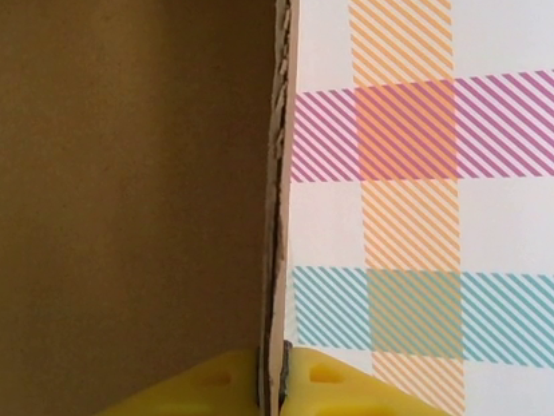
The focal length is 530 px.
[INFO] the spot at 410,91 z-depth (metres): 0.468
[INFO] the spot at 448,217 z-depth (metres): 0.482
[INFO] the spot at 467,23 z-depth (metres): 0.438
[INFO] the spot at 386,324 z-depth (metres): 0.529
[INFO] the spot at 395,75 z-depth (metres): 0.469
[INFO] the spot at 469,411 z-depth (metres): 0.521
